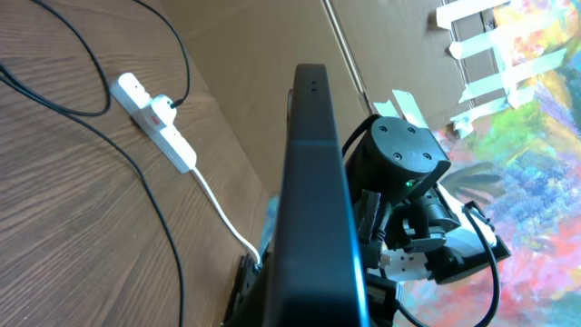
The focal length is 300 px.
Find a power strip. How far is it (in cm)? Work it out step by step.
Pixel: (152, 112)
Edge pixels: (121, 74), (196, 160)
Size in the image = √((196 - 121)² + (160 - 74)²) = 114 px
Real size ≈ 20.3 cm
Distance from the camera = focal length · real size / size in the image = 300 · 20.3 / 114 = 53.4 cm
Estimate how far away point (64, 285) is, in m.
0.297
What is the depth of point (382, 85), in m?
0.935
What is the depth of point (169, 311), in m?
0.411
